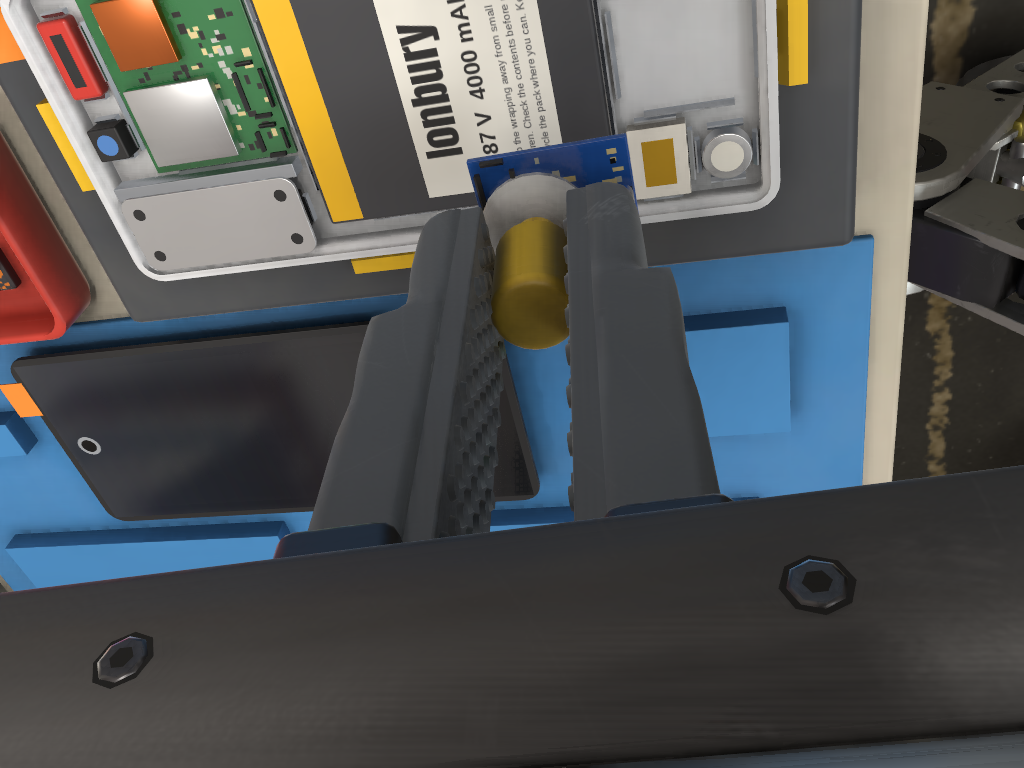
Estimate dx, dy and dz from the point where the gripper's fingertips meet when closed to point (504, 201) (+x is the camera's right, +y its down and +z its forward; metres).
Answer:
(-0.005, -0.009, 0.004)

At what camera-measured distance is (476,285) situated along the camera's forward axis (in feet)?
0.424

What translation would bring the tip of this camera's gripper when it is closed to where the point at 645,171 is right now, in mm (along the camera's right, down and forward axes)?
(27, -26, 52)

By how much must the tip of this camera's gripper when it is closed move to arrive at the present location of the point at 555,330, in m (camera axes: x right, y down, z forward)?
(0.003, 0.015, -0.013)

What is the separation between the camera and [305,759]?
0.186ft

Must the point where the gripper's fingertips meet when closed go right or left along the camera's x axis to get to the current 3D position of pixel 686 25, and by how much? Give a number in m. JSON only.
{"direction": "right", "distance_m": 0.032}

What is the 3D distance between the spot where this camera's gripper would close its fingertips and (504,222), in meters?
0.009

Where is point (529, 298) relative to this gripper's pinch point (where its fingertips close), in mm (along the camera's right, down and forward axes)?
(-1, 10, -16)

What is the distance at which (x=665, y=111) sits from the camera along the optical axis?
0.644 feet

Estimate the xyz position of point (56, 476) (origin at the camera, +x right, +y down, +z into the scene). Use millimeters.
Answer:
(-172, 35, 336)

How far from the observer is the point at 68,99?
21.0 centimetres

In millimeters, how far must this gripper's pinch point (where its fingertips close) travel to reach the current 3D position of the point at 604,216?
21

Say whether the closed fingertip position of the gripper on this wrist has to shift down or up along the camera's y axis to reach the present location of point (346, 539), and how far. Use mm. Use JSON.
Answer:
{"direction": "down", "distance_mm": 38}

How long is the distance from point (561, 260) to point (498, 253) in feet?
0.040

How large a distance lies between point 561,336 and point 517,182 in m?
0.032

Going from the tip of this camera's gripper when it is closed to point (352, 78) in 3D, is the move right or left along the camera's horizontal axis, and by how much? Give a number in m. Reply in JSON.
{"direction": "left", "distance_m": 0.039}

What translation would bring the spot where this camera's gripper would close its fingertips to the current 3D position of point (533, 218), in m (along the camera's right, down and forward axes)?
(0.000, -0.006, 0.003)

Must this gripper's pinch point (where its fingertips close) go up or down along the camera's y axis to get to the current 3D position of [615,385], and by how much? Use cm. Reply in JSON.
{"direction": "down", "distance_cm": 2.3}

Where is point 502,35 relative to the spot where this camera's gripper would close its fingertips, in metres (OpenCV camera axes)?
(-0.006, -0.051, 0.037)
